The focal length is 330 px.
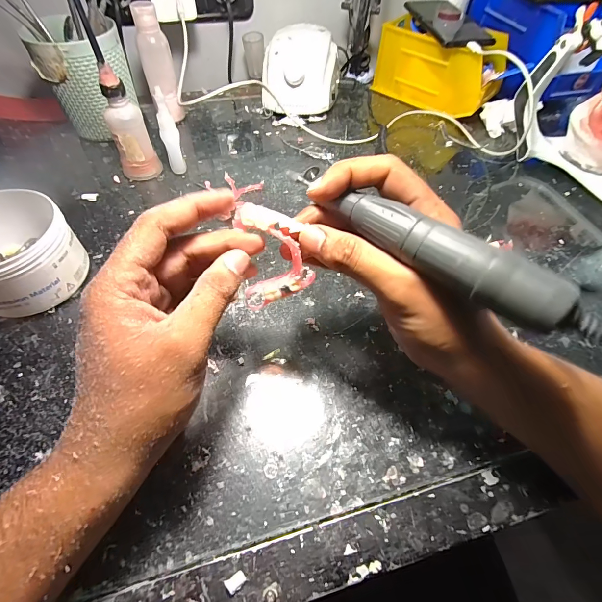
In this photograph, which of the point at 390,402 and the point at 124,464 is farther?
the point at 390,402

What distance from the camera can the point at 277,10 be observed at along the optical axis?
0.505 m

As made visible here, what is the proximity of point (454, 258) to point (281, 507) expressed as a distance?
0.179m

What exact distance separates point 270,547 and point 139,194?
36.3 cm

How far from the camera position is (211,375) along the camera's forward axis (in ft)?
0.837

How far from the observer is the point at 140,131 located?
360 millimetres

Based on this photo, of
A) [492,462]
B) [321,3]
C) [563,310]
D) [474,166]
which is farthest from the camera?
[321,3]

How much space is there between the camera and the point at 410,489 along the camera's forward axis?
0.219m

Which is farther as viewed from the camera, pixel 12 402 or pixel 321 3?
pixel 321 3

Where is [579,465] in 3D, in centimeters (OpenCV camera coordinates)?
(15.5, 9.2, 18.6)

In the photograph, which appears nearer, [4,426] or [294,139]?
[4,426]

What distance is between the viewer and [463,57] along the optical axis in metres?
0.437

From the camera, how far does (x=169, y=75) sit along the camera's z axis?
1.392 feet

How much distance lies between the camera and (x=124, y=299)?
162mm

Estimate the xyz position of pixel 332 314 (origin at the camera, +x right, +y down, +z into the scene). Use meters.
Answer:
(0.027, 0.012, 0.292)

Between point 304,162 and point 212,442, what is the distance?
0.343 m

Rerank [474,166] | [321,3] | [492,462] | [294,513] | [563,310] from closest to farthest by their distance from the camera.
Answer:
[563,310]
[294,513]
[492,462]
[474,166]
[321,3]

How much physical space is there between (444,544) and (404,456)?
0.168 feet

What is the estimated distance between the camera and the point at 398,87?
0.518 metres

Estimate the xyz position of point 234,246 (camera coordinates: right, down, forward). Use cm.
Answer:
(-4.1, -3.3, 20.4)

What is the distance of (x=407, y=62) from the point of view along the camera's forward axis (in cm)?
48.8

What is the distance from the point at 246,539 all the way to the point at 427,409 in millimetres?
148

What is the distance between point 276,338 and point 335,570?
15.6 centimetres
